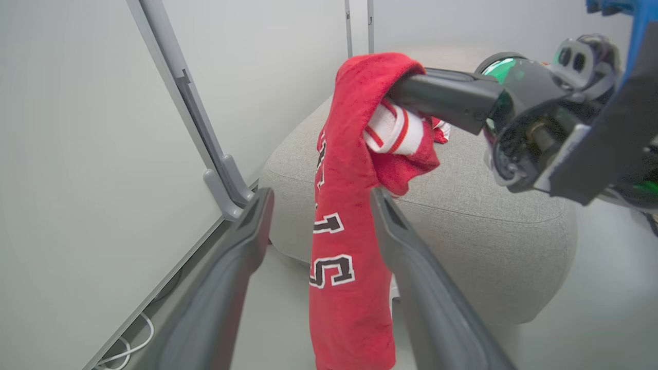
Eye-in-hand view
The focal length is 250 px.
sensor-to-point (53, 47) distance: 38 cm
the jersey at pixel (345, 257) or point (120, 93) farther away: Point (120, 93)
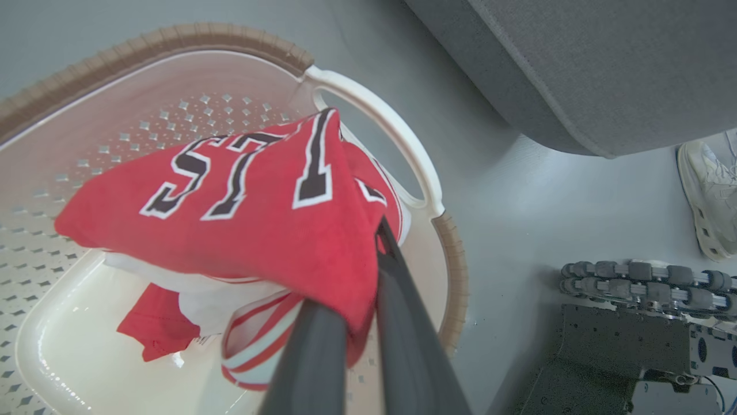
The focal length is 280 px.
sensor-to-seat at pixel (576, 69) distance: 25 cm
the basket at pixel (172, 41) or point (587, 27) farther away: Point (587, 27)
